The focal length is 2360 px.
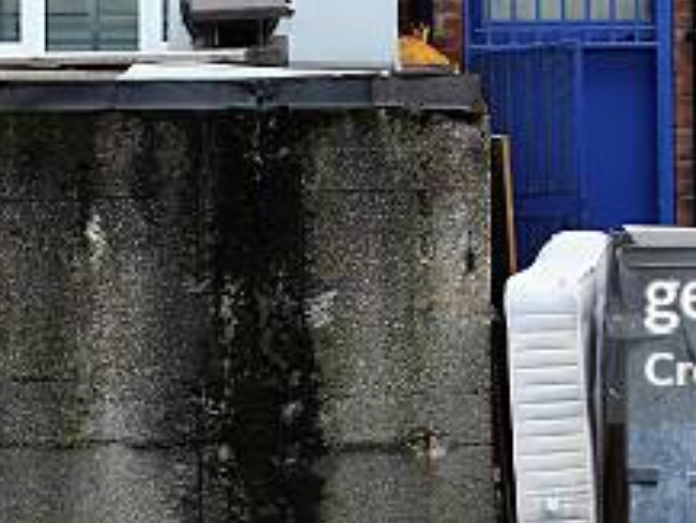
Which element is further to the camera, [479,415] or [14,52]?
[14,52]

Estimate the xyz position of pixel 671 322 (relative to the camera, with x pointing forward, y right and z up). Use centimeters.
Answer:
(808, 111, -21)

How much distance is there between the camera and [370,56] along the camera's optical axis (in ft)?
38.0

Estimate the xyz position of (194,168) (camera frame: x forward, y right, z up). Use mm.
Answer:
(8387, -547, 331)

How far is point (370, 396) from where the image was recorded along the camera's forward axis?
8402 millimetres

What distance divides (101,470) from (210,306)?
694mm

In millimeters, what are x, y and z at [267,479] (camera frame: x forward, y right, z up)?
(8426, -283, -770)

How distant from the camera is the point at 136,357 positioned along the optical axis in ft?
27.6

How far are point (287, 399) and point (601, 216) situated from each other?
4.73m

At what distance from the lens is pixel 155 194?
840 centimetres

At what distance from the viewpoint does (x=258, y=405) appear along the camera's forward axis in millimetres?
8402

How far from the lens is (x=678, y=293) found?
808cm

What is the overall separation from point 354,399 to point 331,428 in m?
0.13

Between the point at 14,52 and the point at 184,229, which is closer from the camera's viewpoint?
the point at 184,229

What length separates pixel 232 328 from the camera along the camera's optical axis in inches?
331

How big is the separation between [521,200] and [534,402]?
4578mm

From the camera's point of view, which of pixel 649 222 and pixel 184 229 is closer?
pixel 184 229

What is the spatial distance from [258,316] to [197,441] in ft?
1.61

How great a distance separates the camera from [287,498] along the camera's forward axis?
27.7 feet

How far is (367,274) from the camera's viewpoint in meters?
8.40

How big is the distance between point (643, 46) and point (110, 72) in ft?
13.3
